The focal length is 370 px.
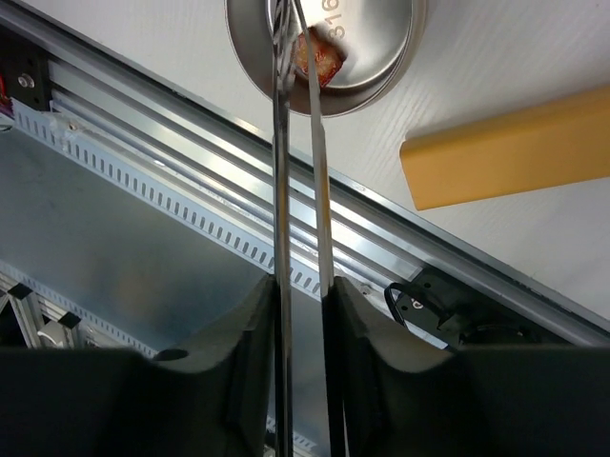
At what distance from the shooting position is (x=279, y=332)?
5.08 inches

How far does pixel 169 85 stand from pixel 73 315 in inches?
21.67

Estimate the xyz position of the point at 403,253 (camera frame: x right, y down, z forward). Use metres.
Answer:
(0.087, 0.019, 0.344)

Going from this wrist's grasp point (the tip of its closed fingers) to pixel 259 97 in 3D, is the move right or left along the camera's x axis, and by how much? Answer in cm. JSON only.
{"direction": "left", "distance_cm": 3.8}

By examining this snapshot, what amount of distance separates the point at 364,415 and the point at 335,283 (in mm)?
67

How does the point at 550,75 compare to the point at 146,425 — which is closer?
the point at 146,425

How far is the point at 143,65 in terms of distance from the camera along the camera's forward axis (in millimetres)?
322

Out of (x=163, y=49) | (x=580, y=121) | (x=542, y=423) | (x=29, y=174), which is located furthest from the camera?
(x=29, y=174)

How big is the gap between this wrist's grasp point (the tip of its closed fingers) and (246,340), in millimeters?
68

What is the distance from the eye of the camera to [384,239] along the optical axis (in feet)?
1.123

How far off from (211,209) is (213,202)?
0.037ft

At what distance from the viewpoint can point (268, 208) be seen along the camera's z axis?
369 mm

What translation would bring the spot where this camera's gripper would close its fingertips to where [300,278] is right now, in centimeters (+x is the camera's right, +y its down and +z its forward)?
(-0.7, 3.1, 26.0)

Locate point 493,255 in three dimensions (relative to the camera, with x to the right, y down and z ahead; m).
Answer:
(0.155, 0.019, 0.312)

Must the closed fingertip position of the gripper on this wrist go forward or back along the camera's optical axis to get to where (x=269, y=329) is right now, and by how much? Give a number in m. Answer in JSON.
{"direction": "back", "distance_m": 0.038}

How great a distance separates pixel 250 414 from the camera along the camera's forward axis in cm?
7.9

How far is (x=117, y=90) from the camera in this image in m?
0.354

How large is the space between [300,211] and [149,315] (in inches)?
14.24

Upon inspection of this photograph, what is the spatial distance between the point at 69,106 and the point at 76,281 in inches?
13.05

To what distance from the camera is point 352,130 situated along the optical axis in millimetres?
292

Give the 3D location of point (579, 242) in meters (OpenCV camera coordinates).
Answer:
(0.205, 0.007, 0.279)

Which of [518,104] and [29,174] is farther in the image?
[29,174]

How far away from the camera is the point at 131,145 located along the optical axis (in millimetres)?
382

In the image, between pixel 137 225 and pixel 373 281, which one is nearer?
pixel 373 281

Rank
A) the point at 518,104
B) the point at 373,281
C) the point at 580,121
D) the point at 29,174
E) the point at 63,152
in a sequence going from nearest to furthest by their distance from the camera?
the point at 580,121
the point at 518,104
the point at 373,281
the point at 63,152
the point at 29,174

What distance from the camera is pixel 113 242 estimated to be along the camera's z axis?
1.626 feet

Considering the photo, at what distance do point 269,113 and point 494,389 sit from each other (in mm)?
303
